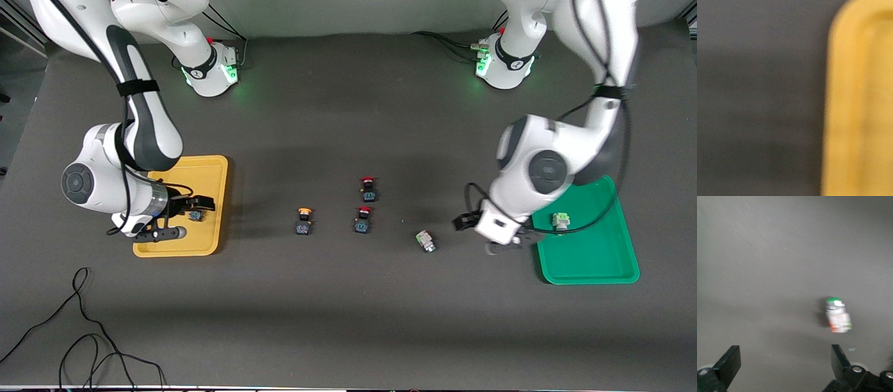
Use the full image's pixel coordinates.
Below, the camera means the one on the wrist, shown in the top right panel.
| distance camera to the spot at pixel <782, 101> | 12.0 inches |
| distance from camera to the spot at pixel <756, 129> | 12.5 inches |
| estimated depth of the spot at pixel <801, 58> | 11.5 inches |
